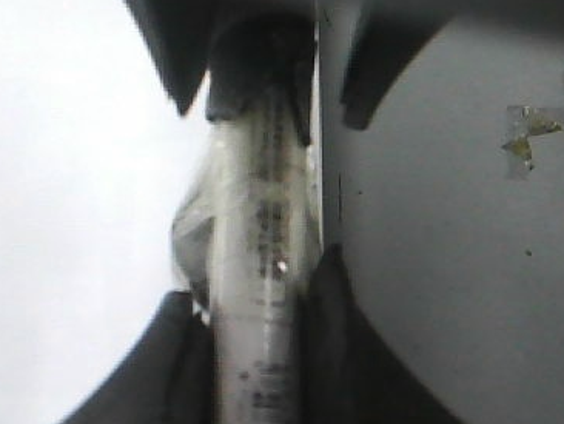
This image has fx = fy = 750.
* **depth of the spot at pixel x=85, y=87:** 0.313 m
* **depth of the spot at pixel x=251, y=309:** 0.116 m
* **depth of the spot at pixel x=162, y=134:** 0.331 m
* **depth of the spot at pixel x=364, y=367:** 0.096 m
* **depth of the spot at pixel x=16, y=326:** 0.297 m
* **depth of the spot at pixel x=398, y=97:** 1.027 m
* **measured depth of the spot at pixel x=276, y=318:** 0.116 m
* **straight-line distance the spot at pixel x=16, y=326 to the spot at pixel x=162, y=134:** 0.100 m
